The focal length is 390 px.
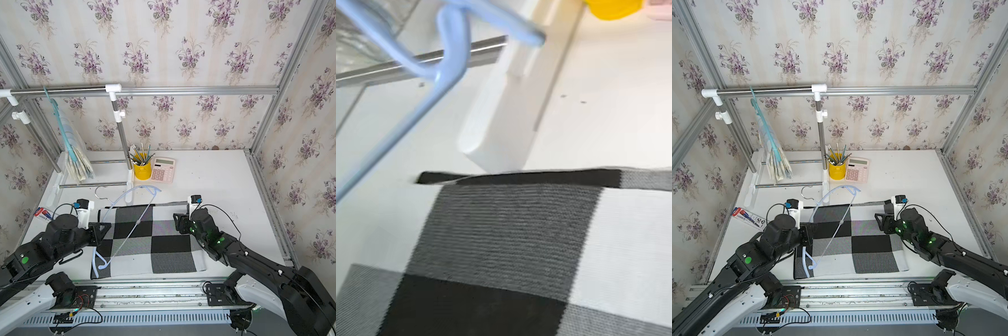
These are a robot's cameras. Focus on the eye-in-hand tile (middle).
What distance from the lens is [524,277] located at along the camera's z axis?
0.921 ft

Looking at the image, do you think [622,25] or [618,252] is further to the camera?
[622,25]

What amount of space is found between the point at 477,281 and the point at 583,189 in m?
0.100

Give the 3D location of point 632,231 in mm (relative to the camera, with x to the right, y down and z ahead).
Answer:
(78, 37, 235)

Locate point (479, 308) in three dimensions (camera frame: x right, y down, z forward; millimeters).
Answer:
(-14, 91, 295)

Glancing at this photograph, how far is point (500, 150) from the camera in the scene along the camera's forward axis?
1.103 feet

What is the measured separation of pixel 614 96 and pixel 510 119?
0.290 ft

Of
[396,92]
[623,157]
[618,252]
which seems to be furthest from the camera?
[396,92]

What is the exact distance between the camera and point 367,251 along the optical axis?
419 mm

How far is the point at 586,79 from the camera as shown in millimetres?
346

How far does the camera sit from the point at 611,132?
0.968ft

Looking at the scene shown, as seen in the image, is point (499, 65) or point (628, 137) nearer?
point (628, 137)

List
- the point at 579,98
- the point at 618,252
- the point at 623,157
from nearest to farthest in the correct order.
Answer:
1. the point at 618,252
2. the point at 623,157
3. the point at 579,98

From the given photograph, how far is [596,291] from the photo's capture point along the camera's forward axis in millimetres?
234

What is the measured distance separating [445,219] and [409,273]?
4.8 cm

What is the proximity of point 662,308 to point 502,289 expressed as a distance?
12.2 centimetres

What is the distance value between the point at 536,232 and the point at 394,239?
0.514ft

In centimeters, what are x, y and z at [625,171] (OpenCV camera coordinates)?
(8.2, 0.2, 26.2)

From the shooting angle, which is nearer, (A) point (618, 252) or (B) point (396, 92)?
(A) point (618, 252)

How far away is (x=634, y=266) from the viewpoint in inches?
8.79

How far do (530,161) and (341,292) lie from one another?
19.7 centimetres

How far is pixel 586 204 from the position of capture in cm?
27.1

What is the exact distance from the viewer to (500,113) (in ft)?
1.114
